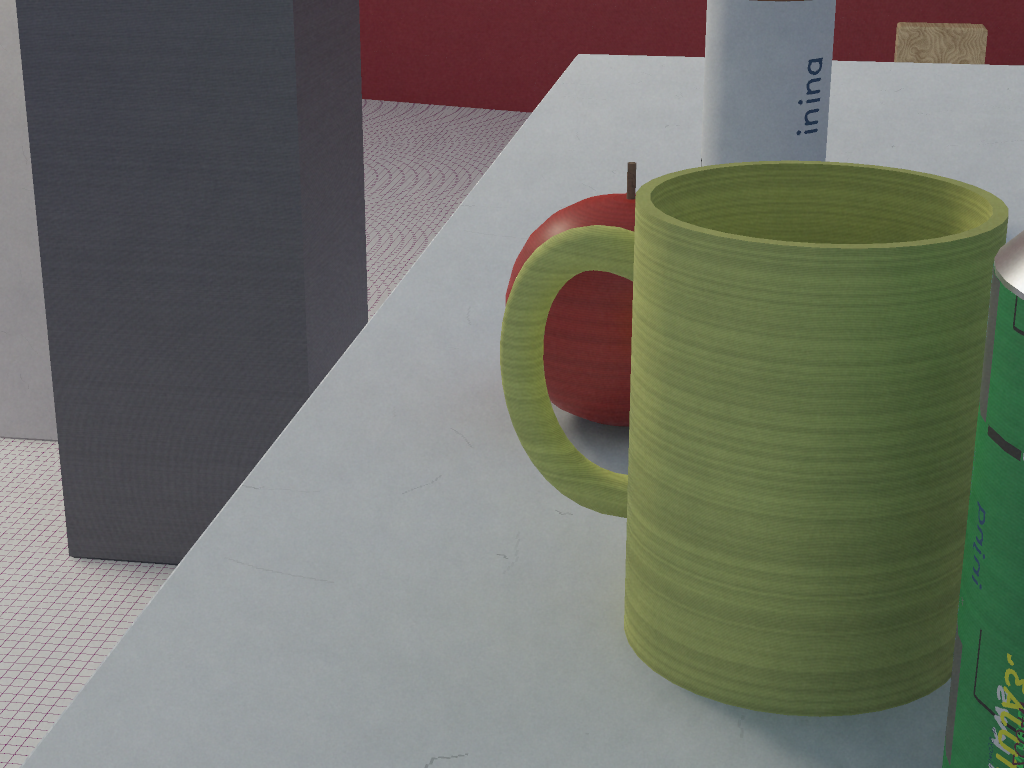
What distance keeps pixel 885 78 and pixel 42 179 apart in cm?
97.0

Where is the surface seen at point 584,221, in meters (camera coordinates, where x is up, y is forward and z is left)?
(0.045, 0.466, -0.020)

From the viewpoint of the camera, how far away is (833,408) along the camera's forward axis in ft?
1.039

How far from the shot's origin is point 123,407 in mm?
1786

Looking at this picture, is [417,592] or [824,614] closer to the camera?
[824,614]

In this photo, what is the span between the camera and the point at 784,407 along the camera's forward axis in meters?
0.318

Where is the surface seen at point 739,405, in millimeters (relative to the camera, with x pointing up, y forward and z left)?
(-4, 322, -43)

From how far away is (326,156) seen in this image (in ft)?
5.785

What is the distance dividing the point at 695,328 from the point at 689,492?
0.112ft

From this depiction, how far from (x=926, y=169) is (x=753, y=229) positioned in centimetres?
46.0

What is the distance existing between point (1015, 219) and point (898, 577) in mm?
424

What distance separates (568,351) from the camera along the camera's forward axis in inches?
18.10

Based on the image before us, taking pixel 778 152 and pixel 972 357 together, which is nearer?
pixel 972 357

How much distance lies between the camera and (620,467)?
1.511ft

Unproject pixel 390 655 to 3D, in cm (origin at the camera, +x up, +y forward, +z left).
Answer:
(-5.8, 36.2, 2.6)

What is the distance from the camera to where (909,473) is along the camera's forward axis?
32.4cm

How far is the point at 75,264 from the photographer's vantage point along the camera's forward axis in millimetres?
1739

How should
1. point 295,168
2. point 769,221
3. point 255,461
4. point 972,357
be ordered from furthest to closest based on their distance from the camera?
point 255,461 > point 295,168 > point 769,221 > point 972,357

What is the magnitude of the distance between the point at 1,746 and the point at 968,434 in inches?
52.22

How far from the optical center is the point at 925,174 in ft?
1.190

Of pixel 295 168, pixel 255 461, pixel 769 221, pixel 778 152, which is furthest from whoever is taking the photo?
pixel 255 461

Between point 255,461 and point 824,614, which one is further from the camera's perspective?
point 255,461

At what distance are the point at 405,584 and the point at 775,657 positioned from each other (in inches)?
3.81
